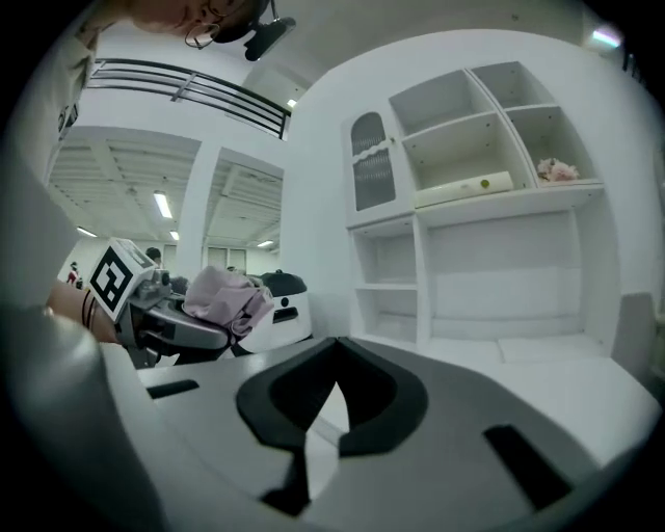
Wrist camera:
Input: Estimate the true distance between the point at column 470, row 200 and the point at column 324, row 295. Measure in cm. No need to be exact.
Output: About 100cm.
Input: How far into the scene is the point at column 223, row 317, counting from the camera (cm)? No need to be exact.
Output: About 16cm from the camera.
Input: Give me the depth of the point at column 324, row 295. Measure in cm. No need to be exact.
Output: 113cm or so.
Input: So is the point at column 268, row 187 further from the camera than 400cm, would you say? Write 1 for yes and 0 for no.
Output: 0
